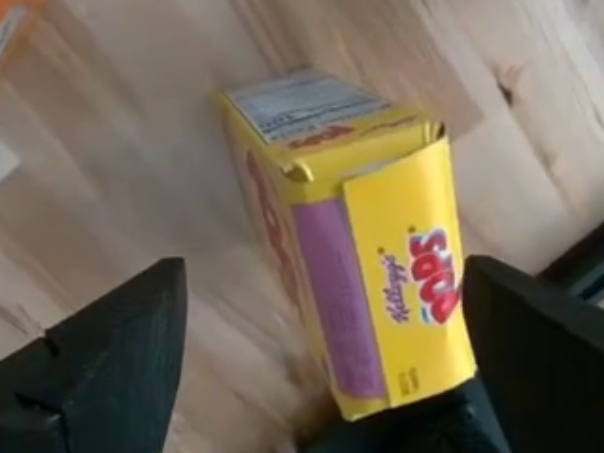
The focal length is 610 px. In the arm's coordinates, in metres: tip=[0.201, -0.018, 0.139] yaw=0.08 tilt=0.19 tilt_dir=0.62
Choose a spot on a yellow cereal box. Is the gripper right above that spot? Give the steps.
Yellow cereal box: at (367, 261)
Spot straight below the gripper: (300, 222)
Error right in the image ≈ 0.015 m
Error up in the image ≈ -0.009 m
Image right, in the arm's axes = (cos(yaw), sin(yaw)) = (cos(0.08), sin(0.08)) = (0.997, 0.080)
Image up, in the arm's axes = (-sin(yaw), cos(yaw)) = (-0.080, 0.997)
Move = error right * image right + error up * image up = 0.015 * (0.997, 0.080) + (-0.009) * (-0.080, 0.997) = (0.016, -0.008) m
Target = tip + move = (0.201, -0.018) + (0.016, -0.008) = (0.217, -0.026) m
Distance to move = sqrt(0.016^2 + (-0.008)^2) = 0.018 m
Lined up (within 0.02 m)? 0.018 < 0.02, so yes
